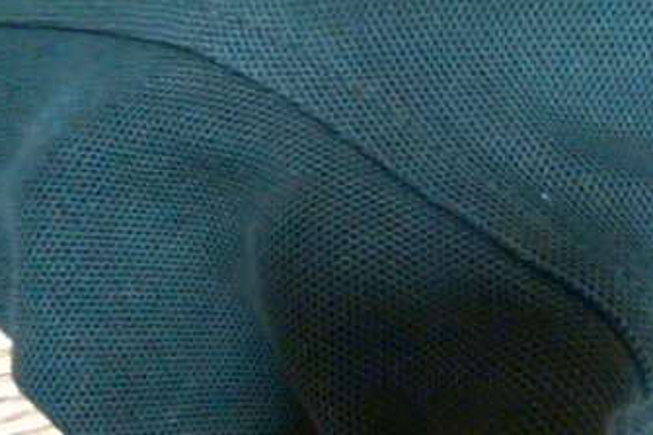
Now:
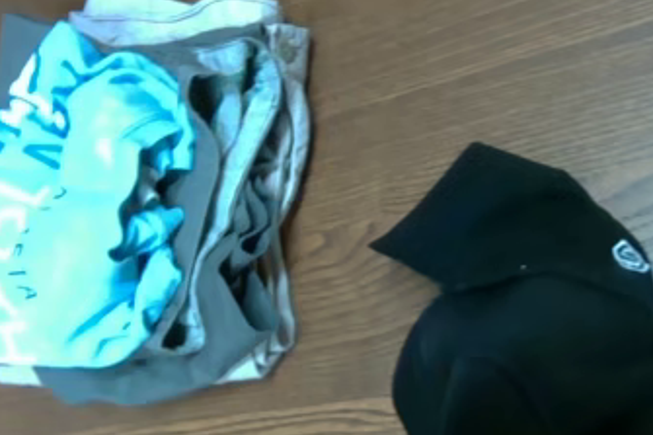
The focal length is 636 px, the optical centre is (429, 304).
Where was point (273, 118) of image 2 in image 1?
out of view
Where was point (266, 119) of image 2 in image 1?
out of view
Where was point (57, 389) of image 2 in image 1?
out of view
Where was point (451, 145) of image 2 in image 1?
out of view
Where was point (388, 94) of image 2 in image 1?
out of view
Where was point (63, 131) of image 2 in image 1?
out of view
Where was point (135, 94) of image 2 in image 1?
out of view
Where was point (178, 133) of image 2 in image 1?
out of view
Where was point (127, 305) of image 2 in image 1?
out of view
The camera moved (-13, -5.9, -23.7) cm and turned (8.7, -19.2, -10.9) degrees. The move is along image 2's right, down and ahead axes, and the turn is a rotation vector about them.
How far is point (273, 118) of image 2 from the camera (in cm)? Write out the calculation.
Same point in image 1: out of view, so can't triangulate
Depth by eye ≈ 42.2 cm
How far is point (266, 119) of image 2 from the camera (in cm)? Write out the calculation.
Same point in image 1: out of view, so can't triangulate
Depth by eye ≈ 41.8 cm
